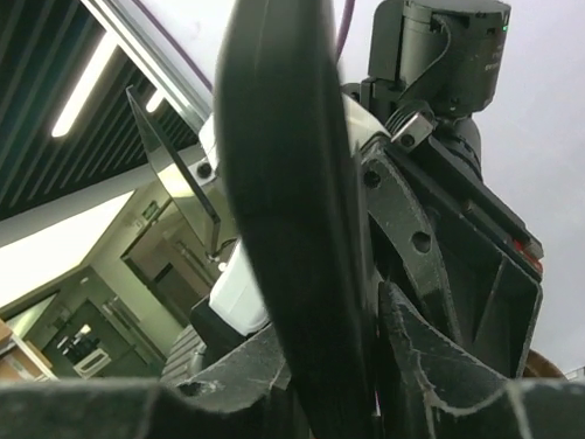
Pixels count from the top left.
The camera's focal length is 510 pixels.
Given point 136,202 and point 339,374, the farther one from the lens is point 136,202.
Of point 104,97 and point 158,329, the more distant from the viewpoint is point 158,329.
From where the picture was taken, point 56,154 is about 3.9 m away.
